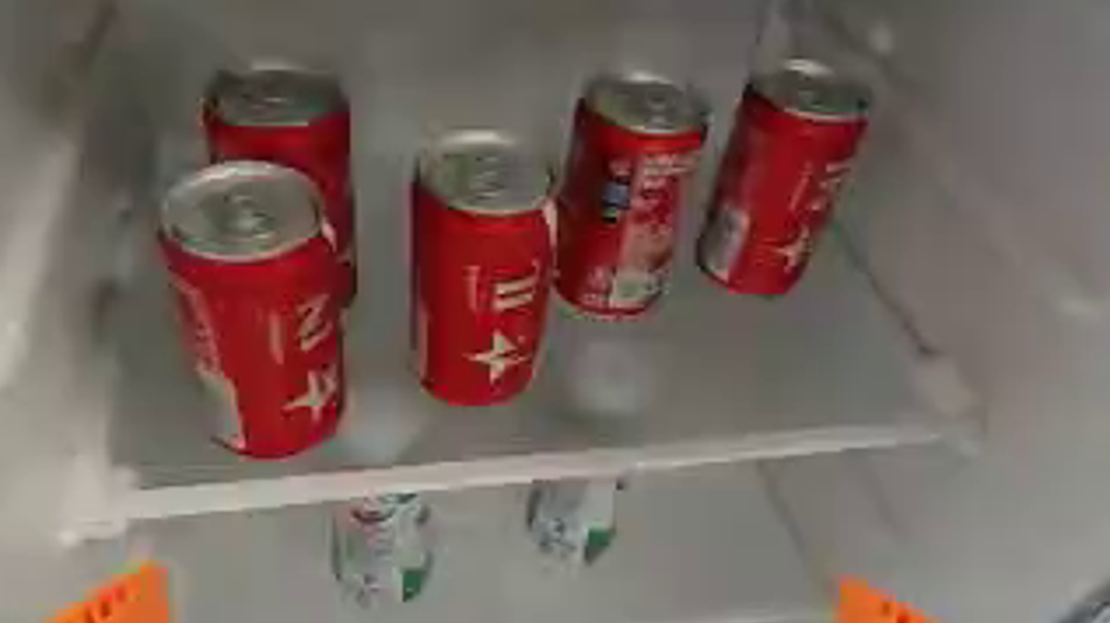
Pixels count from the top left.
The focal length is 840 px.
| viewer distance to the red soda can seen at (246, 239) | 0.269 m |
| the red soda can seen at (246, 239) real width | 0.053 m |
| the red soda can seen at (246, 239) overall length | 0.108 m |
